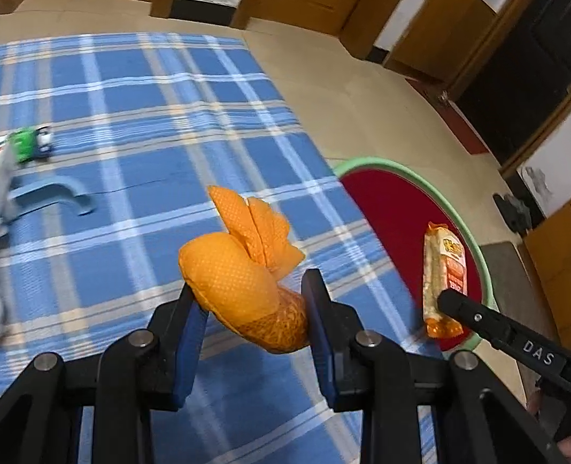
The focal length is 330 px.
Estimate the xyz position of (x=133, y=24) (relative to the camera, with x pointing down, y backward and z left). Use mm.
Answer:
(-979, -1219, 722)

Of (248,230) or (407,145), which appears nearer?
(248,230)

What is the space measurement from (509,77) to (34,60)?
286.8 centimetres

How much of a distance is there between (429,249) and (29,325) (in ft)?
0.936

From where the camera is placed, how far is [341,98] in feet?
5.095

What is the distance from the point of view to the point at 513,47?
1.846 m

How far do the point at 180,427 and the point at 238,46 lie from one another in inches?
15.73

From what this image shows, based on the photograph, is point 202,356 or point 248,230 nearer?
point 248,230

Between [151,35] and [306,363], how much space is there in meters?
0.365

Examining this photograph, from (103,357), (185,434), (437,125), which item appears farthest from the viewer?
(437,125)

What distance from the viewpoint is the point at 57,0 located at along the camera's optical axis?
3.614 feet

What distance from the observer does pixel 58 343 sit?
13.6cm

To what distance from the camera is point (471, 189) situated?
1.660 meters

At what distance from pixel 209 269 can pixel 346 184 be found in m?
0.290

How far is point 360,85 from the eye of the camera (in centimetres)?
173.6

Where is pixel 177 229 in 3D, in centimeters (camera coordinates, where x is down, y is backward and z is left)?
(-0.1, -20.2, 6.9)

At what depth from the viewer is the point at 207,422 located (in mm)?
150

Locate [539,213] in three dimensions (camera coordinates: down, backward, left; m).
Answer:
(-0.061, -1.802, -1.795)

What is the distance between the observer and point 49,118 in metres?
0.198

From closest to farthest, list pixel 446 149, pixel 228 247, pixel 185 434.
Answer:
pixel 228 247 → pixel 185 434 → pixel 446 149

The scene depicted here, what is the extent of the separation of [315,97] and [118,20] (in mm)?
1055

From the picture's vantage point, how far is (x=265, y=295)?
10.3 cm

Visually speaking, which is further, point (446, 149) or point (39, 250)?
point (446, 149)
